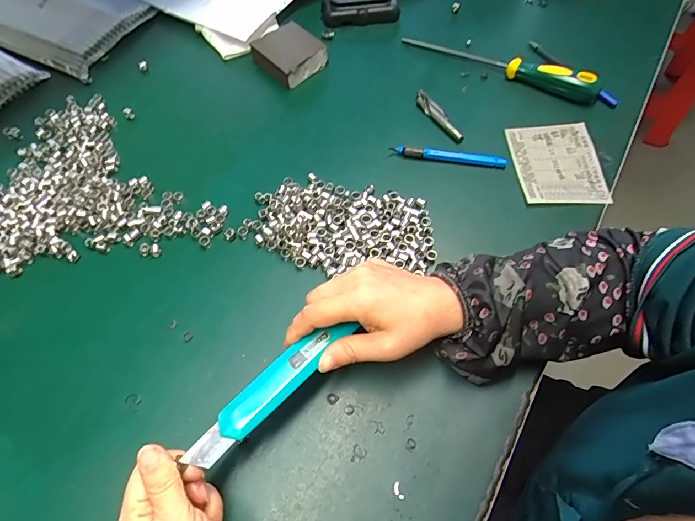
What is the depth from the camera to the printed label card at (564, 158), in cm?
45.0
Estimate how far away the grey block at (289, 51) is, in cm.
53.4
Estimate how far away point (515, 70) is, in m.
0.481
